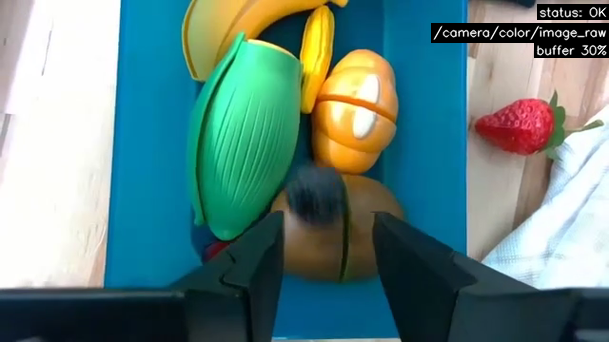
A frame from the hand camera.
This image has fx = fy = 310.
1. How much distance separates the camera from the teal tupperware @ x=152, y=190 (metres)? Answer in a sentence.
The distance from the camera to the teal tupperware @ x=152, y=190 is 0.121 metres.
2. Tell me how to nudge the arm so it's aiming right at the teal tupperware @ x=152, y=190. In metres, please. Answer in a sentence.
Centering the claw on the teal tupperware @ x=152, y=190 means moving it 0.071 metres left and 0.008 metres up.
